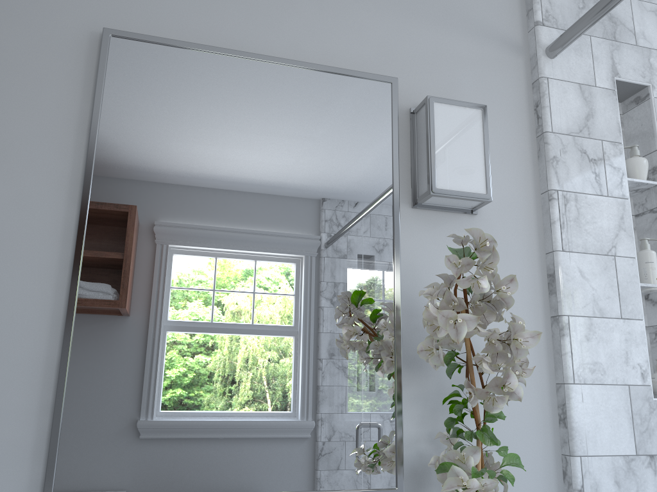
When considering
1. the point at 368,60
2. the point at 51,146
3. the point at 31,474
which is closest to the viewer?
the point at 31,474

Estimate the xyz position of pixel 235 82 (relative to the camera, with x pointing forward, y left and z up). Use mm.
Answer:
(1304, 213, 376)

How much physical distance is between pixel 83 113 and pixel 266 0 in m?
0.53

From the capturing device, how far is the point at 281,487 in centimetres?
113

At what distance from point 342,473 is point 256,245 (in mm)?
507

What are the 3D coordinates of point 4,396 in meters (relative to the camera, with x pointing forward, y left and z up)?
(1.06, 0.60, -0.28)

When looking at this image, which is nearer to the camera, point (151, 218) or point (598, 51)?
point (151, 218)

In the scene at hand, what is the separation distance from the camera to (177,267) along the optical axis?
1.17 m

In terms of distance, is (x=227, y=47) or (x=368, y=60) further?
(x=368, y=60)

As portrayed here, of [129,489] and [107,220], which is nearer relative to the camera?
[129,489]

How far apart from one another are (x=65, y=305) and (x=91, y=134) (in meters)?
0.36

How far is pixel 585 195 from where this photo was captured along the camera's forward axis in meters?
4.82

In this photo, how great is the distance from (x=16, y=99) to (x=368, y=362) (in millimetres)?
927

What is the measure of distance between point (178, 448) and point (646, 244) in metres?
4.29

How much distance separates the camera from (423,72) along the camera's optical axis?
1.49 meters

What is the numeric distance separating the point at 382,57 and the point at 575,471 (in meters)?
1.10

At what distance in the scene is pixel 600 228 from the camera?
462 centimetres

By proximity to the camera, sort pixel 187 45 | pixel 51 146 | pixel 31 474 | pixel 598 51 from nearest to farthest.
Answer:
pixel 31 474 < pixel 51 146 < pixel 187 45 < pixel 598 51

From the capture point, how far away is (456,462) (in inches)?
40.9

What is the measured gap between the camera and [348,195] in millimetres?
1316

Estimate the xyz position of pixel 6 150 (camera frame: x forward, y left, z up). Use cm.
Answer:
(116, 66, 20)

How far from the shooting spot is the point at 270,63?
134cm

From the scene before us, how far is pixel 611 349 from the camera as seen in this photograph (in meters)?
4.13
